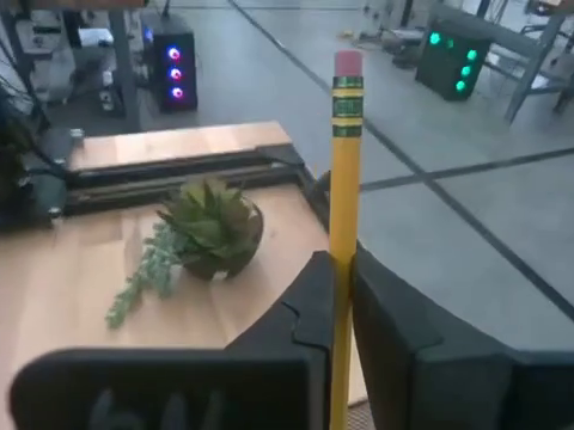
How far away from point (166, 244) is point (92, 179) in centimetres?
20.0

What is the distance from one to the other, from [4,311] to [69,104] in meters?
2.031

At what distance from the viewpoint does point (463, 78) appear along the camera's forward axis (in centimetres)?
290.6

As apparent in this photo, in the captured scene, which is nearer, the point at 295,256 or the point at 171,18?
the point at 295,256

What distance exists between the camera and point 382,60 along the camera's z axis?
3593 millimetres

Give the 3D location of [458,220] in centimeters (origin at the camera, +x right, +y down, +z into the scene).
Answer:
(83.1, 2.6, 185.8)

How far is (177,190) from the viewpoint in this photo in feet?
1.686

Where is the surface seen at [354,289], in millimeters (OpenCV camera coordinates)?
(17, 18, 96)

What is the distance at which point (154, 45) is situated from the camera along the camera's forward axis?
2228mm

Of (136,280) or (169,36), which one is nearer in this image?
(136,280)

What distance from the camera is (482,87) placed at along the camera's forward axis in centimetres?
313.8

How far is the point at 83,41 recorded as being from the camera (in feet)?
7.370

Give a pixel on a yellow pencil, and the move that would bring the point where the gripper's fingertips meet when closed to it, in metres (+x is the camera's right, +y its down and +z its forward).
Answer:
(344, 179), offset (0.000, -0.027, -0.015)

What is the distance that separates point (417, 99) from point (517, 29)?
1142 mm

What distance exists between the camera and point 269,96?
108.21 inches

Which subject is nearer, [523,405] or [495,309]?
[523,405]

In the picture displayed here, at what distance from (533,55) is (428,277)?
205.2 cm

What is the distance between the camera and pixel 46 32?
2562mm
